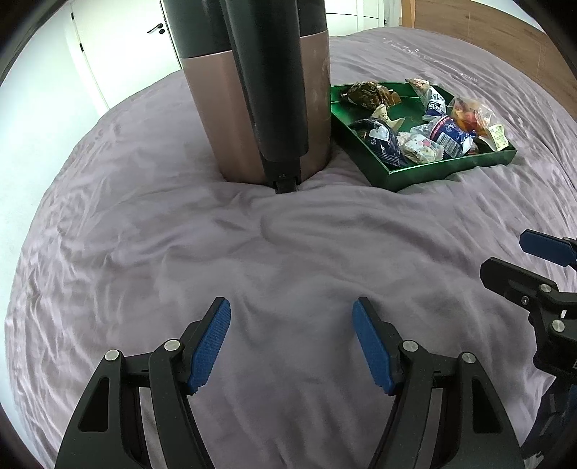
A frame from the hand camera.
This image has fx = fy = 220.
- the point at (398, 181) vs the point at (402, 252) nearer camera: point at (402, 252)
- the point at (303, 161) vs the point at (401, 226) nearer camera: point at (401, 226)
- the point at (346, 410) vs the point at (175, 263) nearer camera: point at (346, 410)
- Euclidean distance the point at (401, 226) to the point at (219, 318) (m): 0.135
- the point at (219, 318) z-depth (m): 0.100
